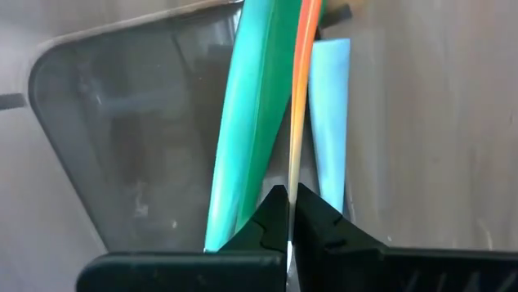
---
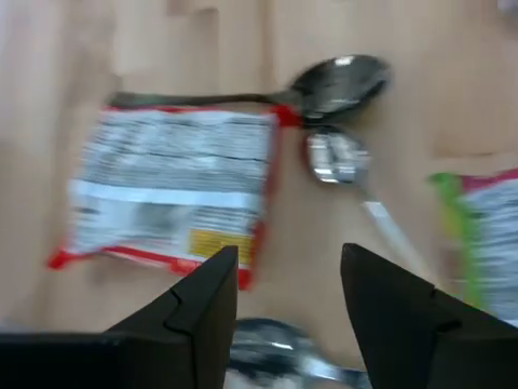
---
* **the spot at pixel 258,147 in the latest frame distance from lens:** 19.5 cm
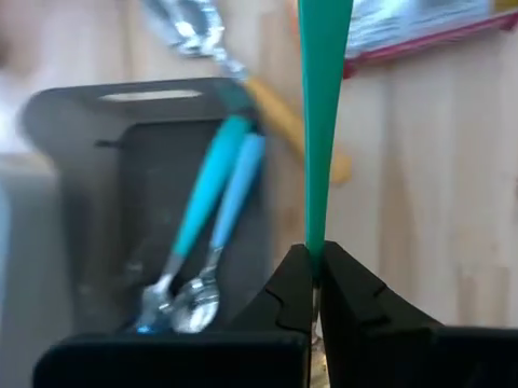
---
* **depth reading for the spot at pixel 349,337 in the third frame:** 6.4 cm
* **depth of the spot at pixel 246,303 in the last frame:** 26.4 cm
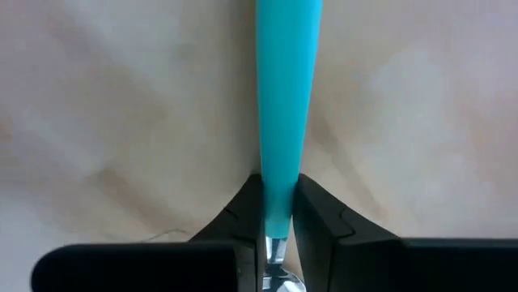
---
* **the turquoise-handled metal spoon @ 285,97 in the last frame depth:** 7.2 cm
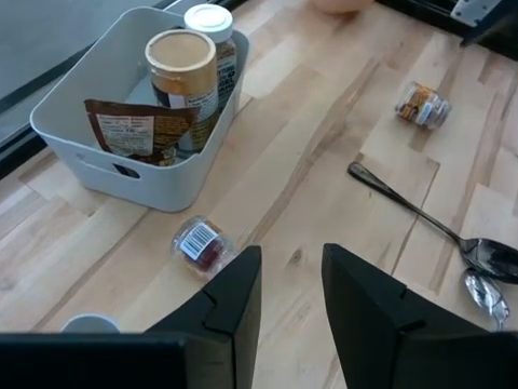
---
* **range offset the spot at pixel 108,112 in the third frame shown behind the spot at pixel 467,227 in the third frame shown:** 4.2 cm
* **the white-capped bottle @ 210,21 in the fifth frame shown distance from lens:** 32.2 cm
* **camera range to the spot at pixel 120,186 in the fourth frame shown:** 10.2 cm
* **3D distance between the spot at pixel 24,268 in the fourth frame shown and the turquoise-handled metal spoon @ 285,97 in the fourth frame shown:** 13.1 cm
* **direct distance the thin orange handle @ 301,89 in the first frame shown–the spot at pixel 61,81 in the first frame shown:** 9.4 cm
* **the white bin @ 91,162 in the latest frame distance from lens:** 28.6 cm
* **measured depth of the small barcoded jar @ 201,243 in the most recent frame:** 27.8 cm
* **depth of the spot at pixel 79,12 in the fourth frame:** 7.8 cm
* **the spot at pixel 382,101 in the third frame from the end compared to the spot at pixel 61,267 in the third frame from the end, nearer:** the spot at pixel 382,101 in the third frame from the end
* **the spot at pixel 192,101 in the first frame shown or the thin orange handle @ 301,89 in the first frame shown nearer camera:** the thin orange handle @ 301,89 in the first frame shown
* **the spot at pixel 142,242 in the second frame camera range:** 19.2 cm
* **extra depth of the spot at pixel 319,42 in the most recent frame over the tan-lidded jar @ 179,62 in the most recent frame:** 22.7 cm
